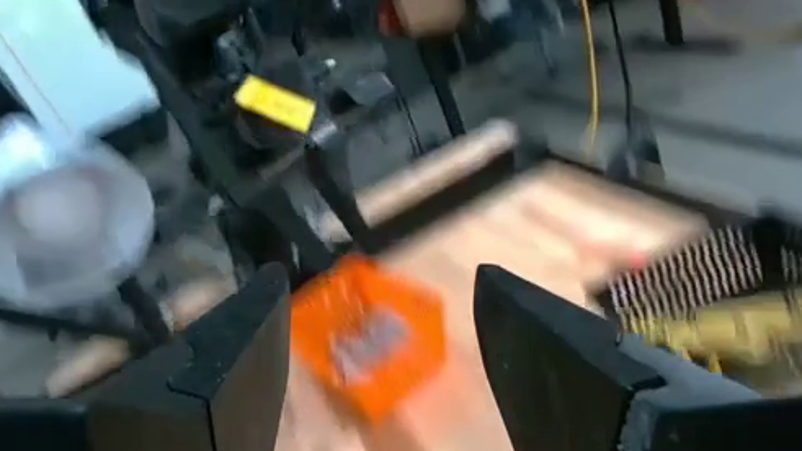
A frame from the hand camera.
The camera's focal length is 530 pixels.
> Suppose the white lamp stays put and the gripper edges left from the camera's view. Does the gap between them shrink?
yes
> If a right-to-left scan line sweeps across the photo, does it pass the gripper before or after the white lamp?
before
